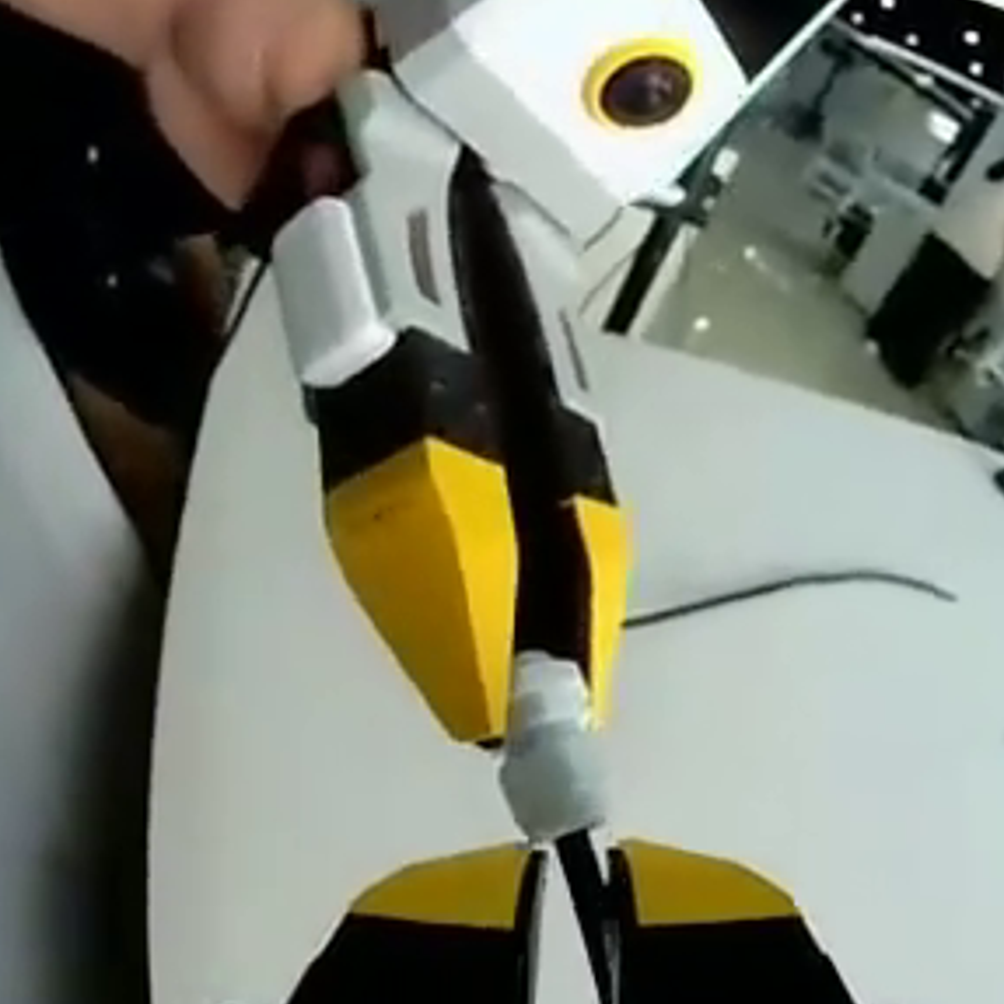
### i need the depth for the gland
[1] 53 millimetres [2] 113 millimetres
[2]

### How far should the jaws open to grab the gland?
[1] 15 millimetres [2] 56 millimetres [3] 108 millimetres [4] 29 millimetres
[1]

